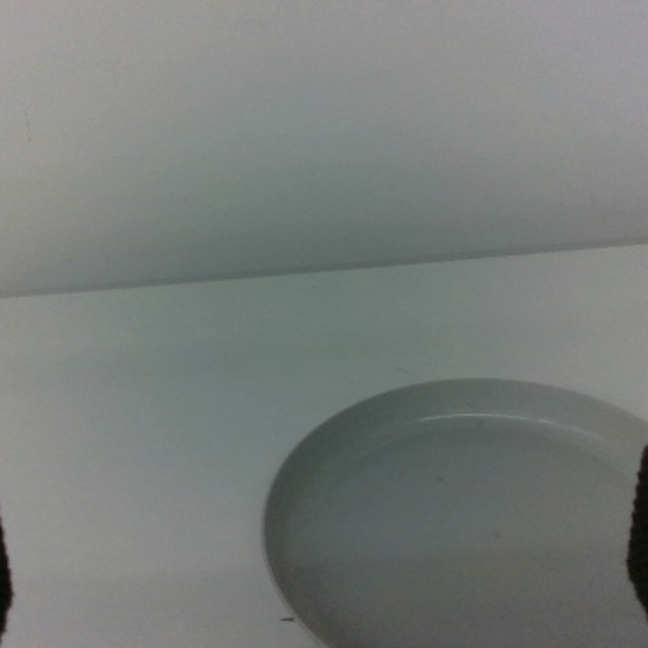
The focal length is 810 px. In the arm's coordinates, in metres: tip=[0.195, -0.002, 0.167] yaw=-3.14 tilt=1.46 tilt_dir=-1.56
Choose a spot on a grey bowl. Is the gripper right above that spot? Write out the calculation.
Grey bowl: pixel (472, 506)
Going straight down, the gripper lands: below the picture
Error right in the picture: about 0.061 m
Error up in the picture: about 0.199 m
Picture right, in the arm's axes = (cos(yaw), sin(yaw)) = (cos(-3.14), sin(-3.14)) = (-1.000, -0.002)
Picture up, in the arm's axes = (-sin(yaw), cos(yaw)) = (0.002, -1.000)
Move = error right * picture right + error up * picture up = 0.061 * (-1.000, -0.002) + 0.199 * (0.002, -1.000) = (-0.061, -0.199) m
Goal = tip + move = (0.195, -0.002) + (-0.061, -0.199) = (0.134, -0.201) m
Length of the move = sqrt((-0.061)^2 + (-0.199)^2) = 0.208 m
Lined up (within 0.02 m)? 0.208 >= 0.02, so no
